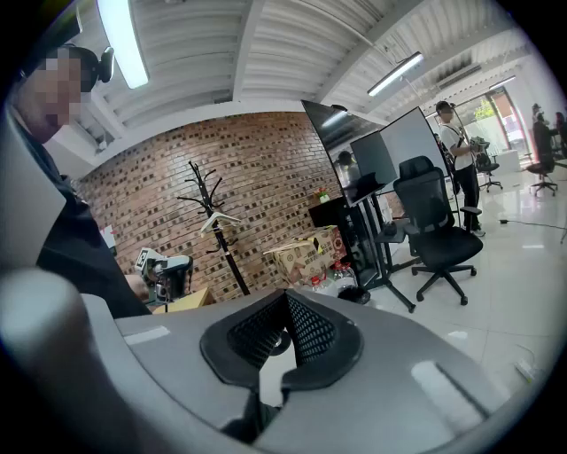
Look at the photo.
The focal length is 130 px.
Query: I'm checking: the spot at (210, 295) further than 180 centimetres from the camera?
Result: no
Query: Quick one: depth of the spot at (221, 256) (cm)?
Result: 115.6 centimetres
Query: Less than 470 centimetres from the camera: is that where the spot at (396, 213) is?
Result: yes
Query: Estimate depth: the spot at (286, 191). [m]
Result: 1.451 metres
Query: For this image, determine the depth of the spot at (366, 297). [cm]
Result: 94.0 centimetres
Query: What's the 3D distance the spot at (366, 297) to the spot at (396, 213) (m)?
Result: 2.751 metres
